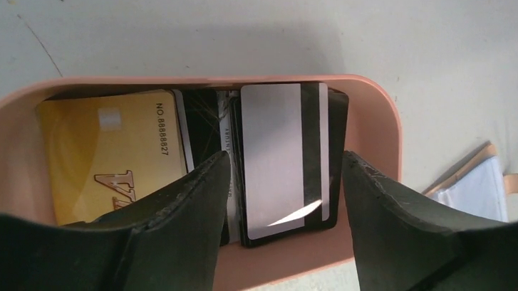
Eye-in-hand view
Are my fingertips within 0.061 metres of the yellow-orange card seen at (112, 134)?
No
